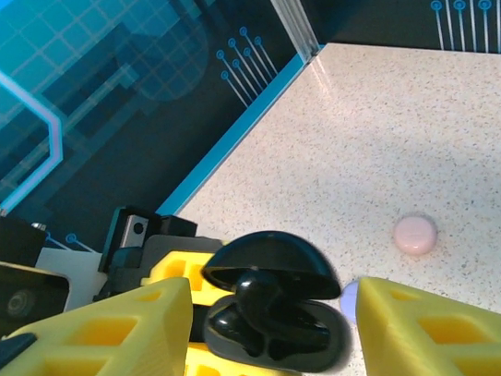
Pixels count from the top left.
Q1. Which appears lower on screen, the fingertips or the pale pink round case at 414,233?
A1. The fingertips

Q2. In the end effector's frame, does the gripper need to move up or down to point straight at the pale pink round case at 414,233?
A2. Down

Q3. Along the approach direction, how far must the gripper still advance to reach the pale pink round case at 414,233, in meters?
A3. Around 0.281 m

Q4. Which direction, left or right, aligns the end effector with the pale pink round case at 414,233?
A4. Right

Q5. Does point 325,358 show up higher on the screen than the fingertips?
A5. No

